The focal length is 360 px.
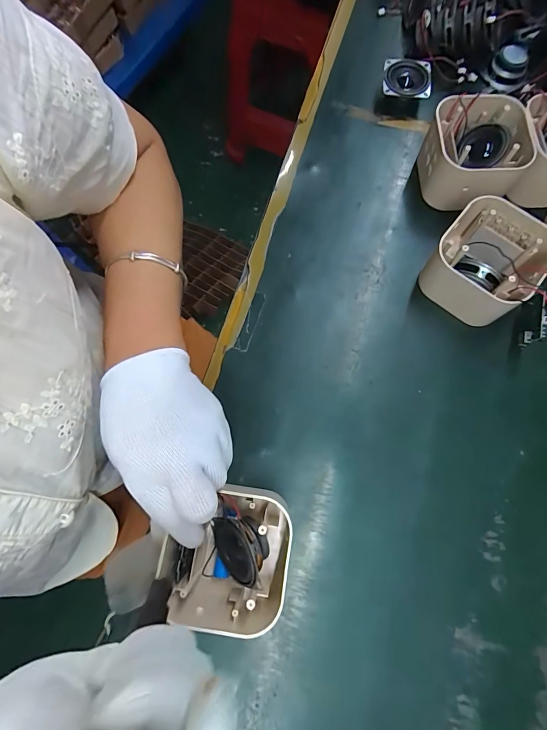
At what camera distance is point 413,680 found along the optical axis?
281 mm

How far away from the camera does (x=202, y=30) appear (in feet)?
3.454

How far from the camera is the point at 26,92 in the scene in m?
0.211

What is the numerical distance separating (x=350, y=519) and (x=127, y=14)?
4.461 feet

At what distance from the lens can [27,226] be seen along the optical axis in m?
0.208

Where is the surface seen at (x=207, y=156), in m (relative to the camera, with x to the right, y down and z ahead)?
(-0.215, -0.696, 1.205)

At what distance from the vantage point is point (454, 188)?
1.152 feet

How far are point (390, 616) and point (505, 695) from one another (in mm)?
99

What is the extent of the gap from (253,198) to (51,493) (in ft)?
3.657

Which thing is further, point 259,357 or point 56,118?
point 259,357

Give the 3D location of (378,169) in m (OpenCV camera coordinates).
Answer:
(0.118, -0.215, 0.389)

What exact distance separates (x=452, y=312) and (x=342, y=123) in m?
0.251

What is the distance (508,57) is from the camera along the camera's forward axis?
398mm

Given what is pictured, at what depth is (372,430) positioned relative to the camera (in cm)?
33.3

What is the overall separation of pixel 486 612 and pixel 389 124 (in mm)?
489

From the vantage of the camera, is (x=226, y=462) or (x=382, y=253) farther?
(x=382, y=253)

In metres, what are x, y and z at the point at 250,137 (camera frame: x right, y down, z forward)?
(-0.067, -0.712, 1.122)

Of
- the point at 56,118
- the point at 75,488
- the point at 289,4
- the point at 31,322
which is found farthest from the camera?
the point at 289,4

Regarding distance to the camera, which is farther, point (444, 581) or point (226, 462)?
point (444, 581)

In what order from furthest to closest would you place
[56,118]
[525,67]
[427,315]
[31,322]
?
[525,67] > [427,315] > [56,118] > [31,322]

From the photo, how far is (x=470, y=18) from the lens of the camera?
381mm

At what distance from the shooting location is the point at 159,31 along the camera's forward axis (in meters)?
1.019

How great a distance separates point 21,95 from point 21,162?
36 mm
